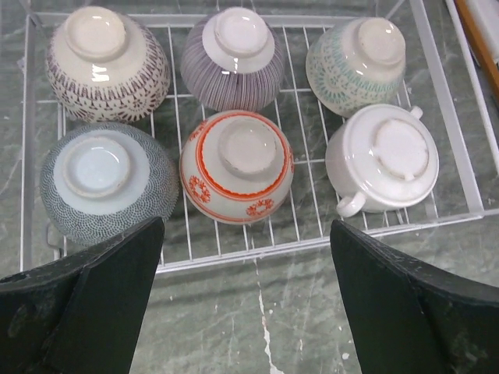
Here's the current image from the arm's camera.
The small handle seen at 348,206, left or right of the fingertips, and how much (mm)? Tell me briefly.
92mm to the right, roughly.
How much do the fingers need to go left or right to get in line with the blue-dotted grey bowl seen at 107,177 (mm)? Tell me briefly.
Estimate: 107mm to the left.
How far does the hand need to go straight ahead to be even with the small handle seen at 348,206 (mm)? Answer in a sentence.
It's 93mm.
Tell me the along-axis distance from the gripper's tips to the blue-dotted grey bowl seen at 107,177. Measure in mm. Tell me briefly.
Around 69mm to go.
